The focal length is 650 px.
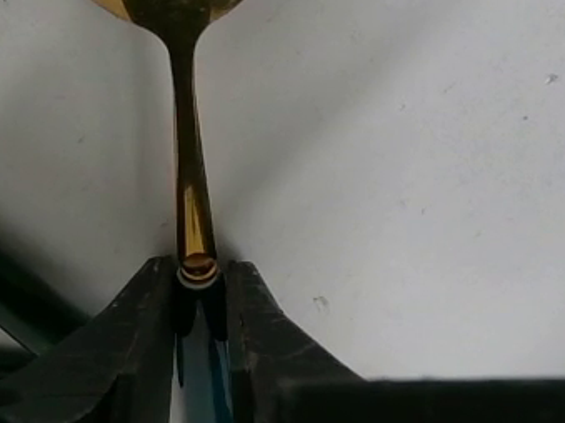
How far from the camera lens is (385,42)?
0.119 metres

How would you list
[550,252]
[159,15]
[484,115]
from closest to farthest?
[159,15] → [484,115] → [550,252]

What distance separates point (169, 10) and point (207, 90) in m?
0.020

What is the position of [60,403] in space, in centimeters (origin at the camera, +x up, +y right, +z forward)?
(-2.1, -2.4, 6.8)

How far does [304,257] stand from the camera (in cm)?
15.1

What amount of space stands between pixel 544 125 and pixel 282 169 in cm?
5.4

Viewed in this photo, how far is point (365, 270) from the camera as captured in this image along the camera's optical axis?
157 millimetres

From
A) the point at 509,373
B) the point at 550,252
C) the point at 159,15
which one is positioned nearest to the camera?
the point at 159,15

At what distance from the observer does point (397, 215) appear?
0.147 meters

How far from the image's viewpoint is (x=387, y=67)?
0.401 ft

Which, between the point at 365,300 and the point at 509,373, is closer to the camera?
the point at 365,300

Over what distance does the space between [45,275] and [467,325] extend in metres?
0.107

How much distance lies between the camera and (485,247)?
0.516 ft

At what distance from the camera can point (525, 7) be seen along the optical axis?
118mm

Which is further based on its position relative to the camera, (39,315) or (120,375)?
(39,315)

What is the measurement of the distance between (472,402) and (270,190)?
0.104m

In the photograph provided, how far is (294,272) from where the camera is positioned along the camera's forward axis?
154 millimetres

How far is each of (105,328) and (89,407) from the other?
0.106ft

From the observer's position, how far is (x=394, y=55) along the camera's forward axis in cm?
12.1

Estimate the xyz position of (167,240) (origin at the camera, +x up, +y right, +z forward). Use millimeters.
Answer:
(-6, -25, 143)

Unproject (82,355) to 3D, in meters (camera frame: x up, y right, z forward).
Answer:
(-0.020, -0.028, 0.088)

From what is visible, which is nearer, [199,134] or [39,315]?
[199,134]
